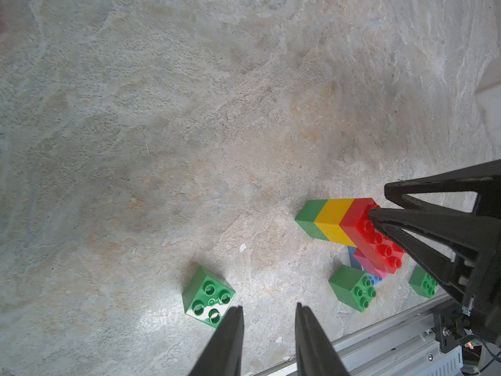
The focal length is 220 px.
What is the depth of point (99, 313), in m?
0.177
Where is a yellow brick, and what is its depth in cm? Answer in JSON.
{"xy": [332, 214], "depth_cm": 21.7}
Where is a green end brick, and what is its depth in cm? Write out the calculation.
Pixel: (351, 283)
Opposite edges: (342, 302), (363, 271)
Size in the image = sqrt((363 - 342)^2 + (302 - 271)^2) = 37 px
Real size ≈ 4.5 cm
Depth = focal length * real size / size in the image = 220 * 4.5 / 37 = 26.8 cm
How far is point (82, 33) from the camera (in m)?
0.184
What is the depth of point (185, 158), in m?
0.212
